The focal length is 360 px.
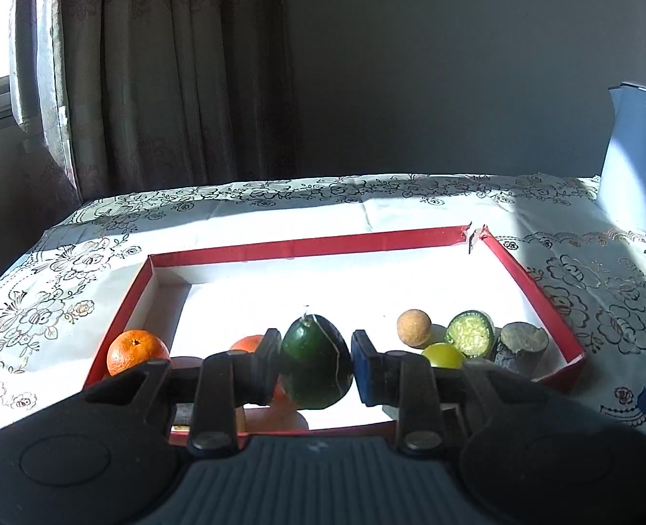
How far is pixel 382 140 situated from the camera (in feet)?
3.909

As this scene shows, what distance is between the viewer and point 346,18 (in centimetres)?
101.1

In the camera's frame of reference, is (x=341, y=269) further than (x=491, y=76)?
No

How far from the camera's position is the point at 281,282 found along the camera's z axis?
12.42 inches

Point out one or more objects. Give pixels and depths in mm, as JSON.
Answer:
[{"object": "brown ball", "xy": [413, 328], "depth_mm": 238}, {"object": "red box", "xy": [307, 243], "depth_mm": 323}, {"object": "dark green avocado", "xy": [316, 362], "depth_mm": 133}]

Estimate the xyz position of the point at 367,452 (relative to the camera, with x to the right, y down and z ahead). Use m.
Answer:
(0.008, 0.035, 0.059)

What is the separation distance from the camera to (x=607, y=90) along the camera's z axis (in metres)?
0.877

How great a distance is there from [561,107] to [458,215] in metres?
0.959

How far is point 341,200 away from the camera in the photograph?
492mm

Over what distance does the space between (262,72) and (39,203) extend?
31.79 inches

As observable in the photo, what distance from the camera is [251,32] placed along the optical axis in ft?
3.077

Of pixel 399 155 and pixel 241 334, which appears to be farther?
pixel 399 155

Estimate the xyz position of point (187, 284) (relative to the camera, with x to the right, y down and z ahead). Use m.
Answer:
(-0.125, 0.021, 0.316)

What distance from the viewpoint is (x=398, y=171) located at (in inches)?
48.45

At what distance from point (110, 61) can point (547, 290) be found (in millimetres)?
774

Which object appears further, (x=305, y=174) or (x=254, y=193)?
(x=305, y=174)

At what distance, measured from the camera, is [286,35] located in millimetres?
1075

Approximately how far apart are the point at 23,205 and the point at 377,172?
1.095 metres
